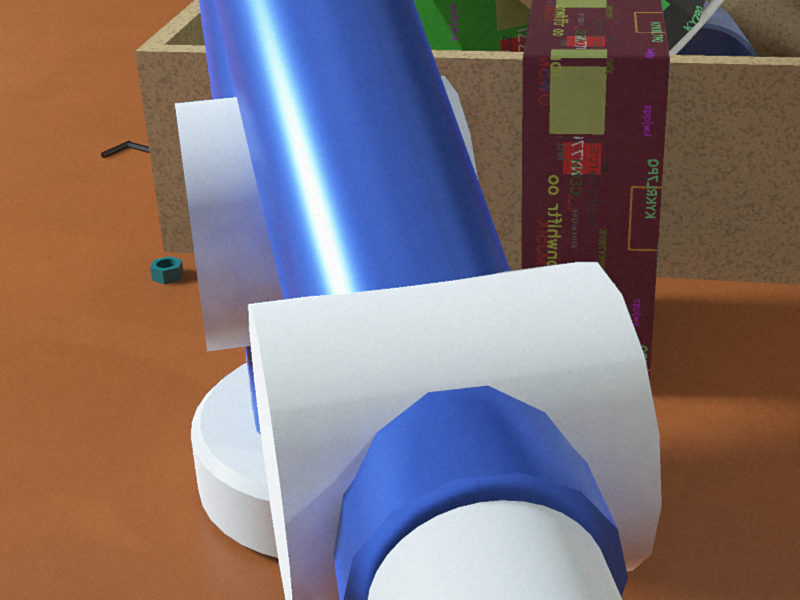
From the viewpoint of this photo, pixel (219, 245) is 43.8 cm away.
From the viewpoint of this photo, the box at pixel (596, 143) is 53.7 cm away.
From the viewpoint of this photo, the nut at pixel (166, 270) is 70.6 cm away.
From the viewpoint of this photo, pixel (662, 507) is 52.1 cm away.
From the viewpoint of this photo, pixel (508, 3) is 81.9 cm away.
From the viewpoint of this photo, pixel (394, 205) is 38.2 cm away.
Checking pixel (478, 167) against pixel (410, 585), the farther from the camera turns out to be pixel (478, 167).
